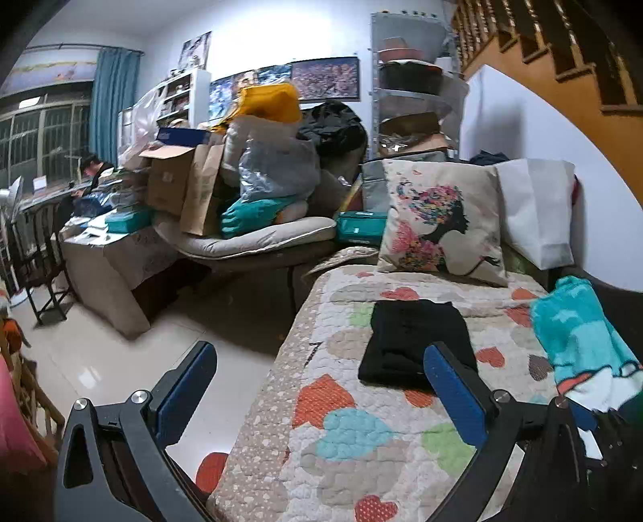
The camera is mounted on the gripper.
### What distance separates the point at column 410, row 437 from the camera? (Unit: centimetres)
24.9 centimetres

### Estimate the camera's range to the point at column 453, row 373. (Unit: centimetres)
8.2 centimetres

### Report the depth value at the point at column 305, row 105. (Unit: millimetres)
2095 millimetres

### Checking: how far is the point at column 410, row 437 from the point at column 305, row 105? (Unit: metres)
2.647 metres

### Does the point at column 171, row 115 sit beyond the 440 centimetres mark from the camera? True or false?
False

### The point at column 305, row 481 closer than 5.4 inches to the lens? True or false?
False

